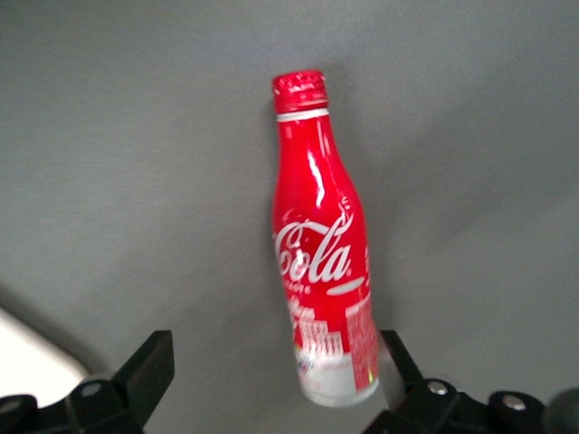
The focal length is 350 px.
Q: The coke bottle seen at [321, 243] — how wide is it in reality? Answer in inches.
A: 1.9 in
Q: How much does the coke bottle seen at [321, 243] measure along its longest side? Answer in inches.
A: 7.0 in
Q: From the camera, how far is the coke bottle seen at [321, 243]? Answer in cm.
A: 16.9 cm
